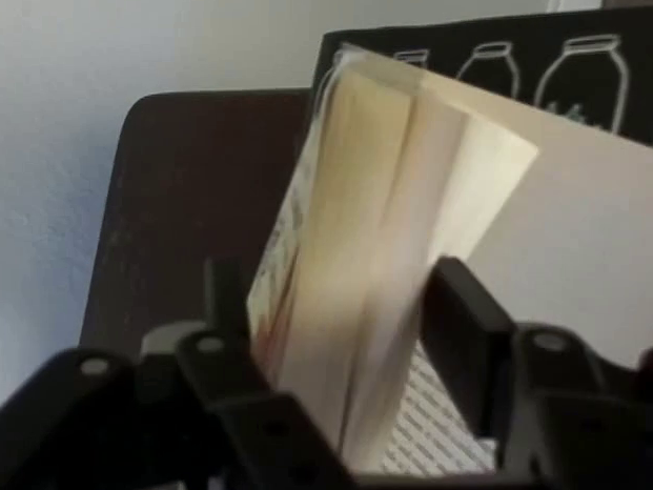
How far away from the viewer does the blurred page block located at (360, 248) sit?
16.0cm.
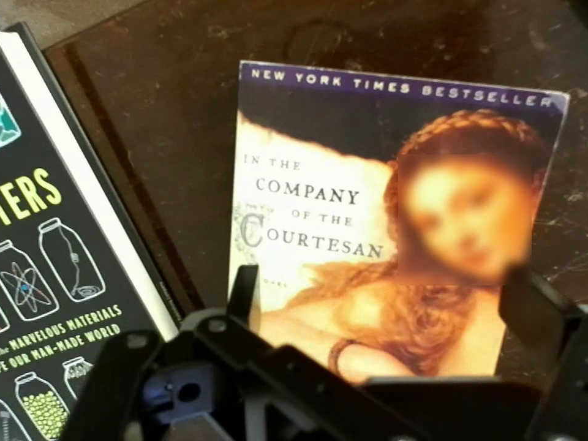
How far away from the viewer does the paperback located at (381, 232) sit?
20.9cm.
